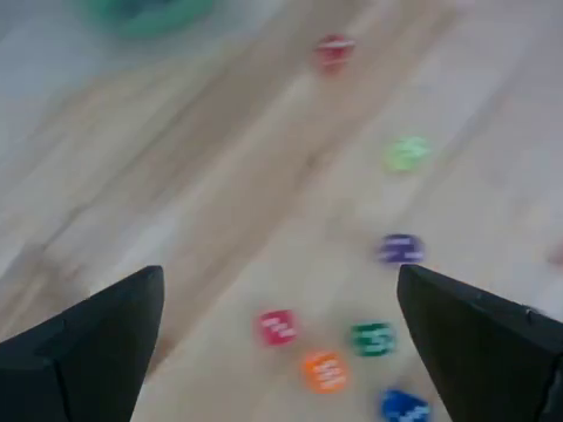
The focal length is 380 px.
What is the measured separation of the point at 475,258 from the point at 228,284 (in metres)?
0.126

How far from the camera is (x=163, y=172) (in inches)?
7.20

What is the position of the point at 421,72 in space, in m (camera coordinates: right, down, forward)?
(0.079, -0.079, 0.222)

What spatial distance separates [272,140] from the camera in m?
0.197

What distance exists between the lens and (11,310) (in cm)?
15.6

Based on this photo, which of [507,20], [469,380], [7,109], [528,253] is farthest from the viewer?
[507,20]

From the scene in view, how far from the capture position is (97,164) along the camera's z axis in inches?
7.01

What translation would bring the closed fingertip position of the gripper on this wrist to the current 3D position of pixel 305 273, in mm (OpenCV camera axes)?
(10, 10, 73)

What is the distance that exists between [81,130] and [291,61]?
0.381 feet

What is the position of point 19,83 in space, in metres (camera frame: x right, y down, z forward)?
(-0.132, -0.064, 0.181)

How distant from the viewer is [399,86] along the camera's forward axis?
0.714 feet

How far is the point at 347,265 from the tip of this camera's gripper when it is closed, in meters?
0.084

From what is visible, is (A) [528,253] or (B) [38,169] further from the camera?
(A) [528,253]

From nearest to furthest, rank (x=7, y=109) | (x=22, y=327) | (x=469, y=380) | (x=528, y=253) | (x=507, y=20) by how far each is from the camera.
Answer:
(x=469, y=380), (x=22, y=327), (x=7, y=109), (x=528, y=253), (x=507, y=20)

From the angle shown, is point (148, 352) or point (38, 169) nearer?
point (148, 352)

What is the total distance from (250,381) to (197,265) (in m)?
0.057

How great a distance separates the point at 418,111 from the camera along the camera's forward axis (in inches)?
8.49

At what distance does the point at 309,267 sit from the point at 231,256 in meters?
0.038

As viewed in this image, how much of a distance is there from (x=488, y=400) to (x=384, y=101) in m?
0.169

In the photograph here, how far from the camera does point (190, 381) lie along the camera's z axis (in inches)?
6.41

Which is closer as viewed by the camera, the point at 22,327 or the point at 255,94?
the point at 22,327

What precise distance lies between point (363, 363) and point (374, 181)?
0.295 feet

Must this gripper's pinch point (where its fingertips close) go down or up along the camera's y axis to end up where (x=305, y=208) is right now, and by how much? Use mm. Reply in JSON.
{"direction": "up", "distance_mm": 22}

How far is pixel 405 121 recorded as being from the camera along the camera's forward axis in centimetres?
21.3

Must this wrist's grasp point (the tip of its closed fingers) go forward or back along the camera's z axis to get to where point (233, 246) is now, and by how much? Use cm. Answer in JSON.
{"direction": "forward", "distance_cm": 7.0}

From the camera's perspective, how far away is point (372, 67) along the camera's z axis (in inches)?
8.57

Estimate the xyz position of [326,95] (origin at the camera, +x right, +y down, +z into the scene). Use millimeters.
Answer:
(24, -63, 209)
